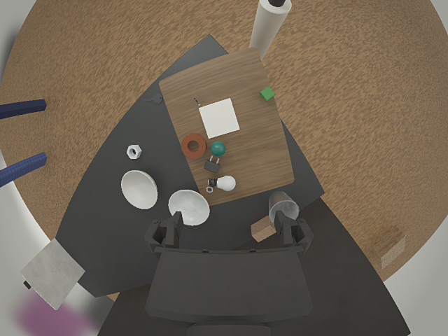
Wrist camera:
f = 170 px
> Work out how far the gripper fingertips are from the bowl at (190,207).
~38.9 centimetres.
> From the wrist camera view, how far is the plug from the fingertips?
~30.6 centimetres.
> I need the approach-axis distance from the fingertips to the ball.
~27.9 centimetres.
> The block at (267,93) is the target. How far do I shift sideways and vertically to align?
9.5 centimetres right, 10.5 centimetres up.
